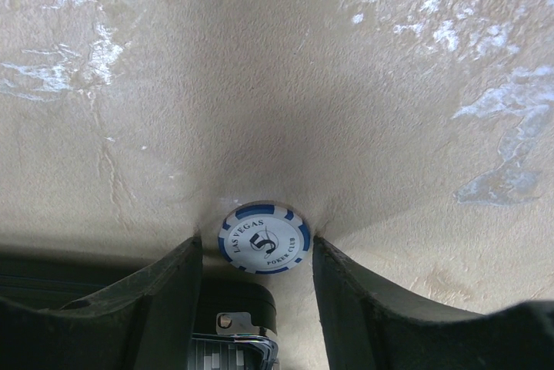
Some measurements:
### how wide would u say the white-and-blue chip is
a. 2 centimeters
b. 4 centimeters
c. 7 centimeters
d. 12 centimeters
b

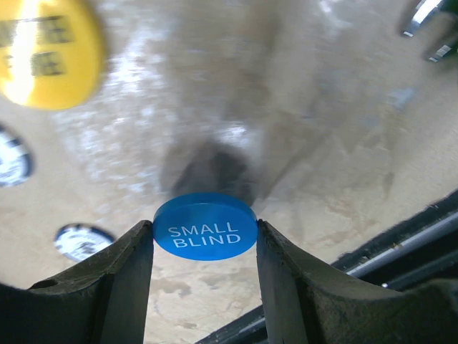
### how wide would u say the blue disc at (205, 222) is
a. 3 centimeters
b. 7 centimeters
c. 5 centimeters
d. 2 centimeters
c

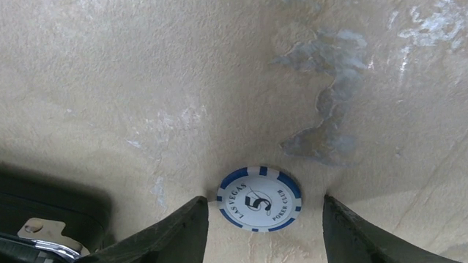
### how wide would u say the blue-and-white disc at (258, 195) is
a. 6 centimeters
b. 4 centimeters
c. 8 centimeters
b

